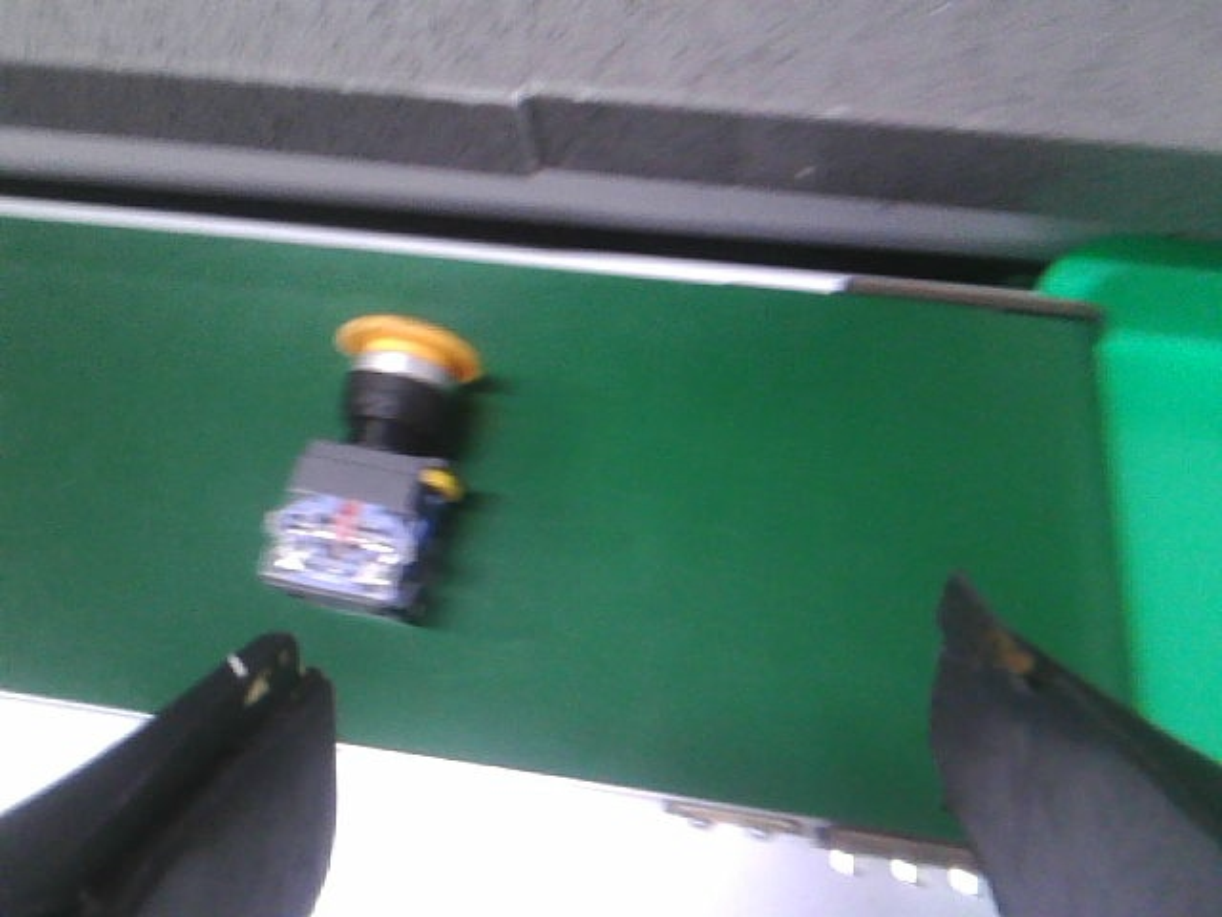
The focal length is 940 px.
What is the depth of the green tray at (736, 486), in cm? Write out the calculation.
True span ~ 14.3 cm
Edge pixels: (535, 768), (580, 272)
Apparent span = sqrt((580 - 535)**2 + (768 - 272)**2) = 498 px
Distance = focal length * true span / apparent span = 940 * 14.3 / 498 = 27.0 cm
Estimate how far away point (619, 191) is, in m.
0.331
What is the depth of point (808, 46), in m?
0.296
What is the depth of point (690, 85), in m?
0.291
